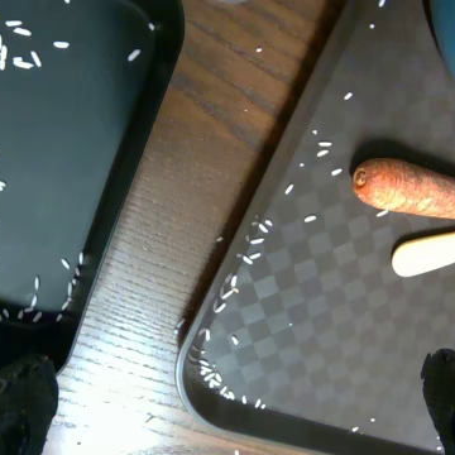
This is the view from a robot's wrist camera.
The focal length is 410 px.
Q: With the camera turning rightward, would whatever is at the centre of the current view leave the shot later or earlier than the black tray @ 339,324?
A: Earlier
Q: If the robot grabbed at the view's centre and missed the black tray @ 339,324, on which side of the black tray @ 339,324 did that attempt land, left or right?
A: Left
